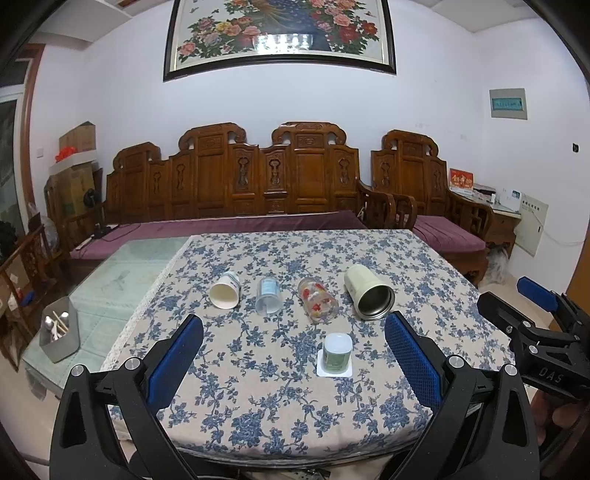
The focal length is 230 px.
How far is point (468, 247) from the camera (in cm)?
105.8
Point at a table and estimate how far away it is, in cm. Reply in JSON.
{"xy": [258, 406], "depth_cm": 29.3}
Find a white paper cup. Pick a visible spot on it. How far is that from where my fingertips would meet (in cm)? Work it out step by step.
Where the fingertips would meet: pixel (294, 310), depth ≈ 13.1 cm
White paper cup: pixel (225, 294), depth ≈ 50.2 cm
Forward = object depth - fingertip depth = 50.2 - 13.1 = 37.1 cm
Right of the fingertips ≈ -16.1 cm
Down from the fingertips ≈ 6.7 cm
Total distance = √(forward² + right² + down²) = √(37.1² + (-16.1)² + 6.7²) = 41.0 cm
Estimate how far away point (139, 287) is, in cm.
57.4
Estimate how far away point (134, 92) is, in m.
1.194
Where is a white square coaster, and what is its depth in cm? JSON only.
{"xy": [321, 372], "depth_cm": 35.5}
